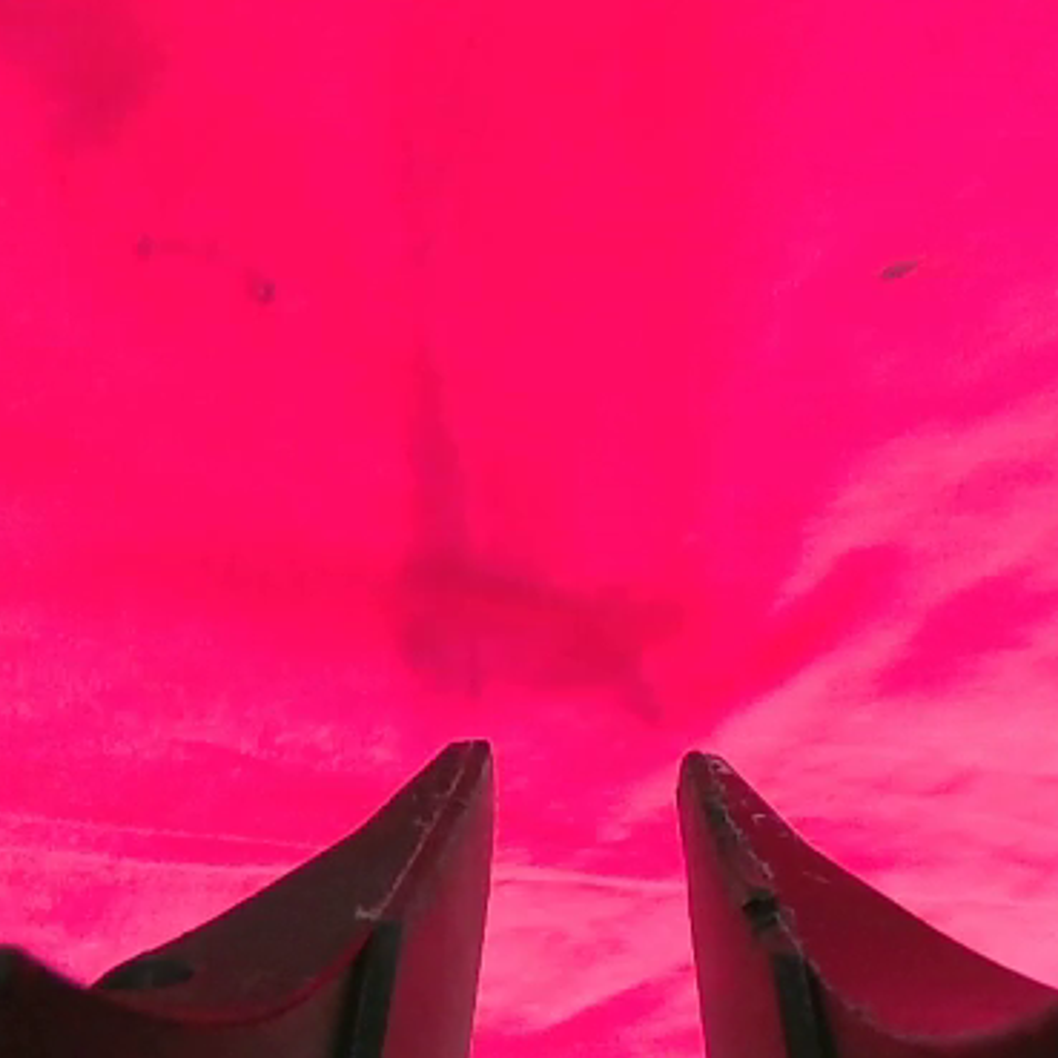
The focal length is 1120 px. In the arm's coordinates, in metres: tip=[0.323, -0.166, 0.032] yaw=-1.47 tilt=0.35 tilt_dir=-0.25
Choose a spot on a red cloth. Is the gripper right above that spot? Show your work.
Red cloth: at (626, 365)
Going straight down, the gripper lands at: (564, 655)
Error right in the picture ≈ 0.009 m
Error up in the picture ≈ 0.046 m
Picture right, in the arm's axes = (cos(yaw), sin(yaw)) = (cos(-1.47), sin(-1.47)) = (0.101, -0.995)
Picture up, in the arm's axes = (-sin(yaw), cos(yaw)) = (0.995, 0.101)
Move = error right × picture right + error up × picture up = 0.009 × (0.101, -0.995) + 0.046 × (0.995, 0.101) = (0.047, -0.004) m
Goal = tip + move = (0.323, -0.166) + (0.047, -0.004) = (0.370, -0.170) m
Distance to move = √(0.047² + (-0.004)²) = 0.047 m
Lined up (within 0.02 m)? 0.047 ≥ 0.02, so no
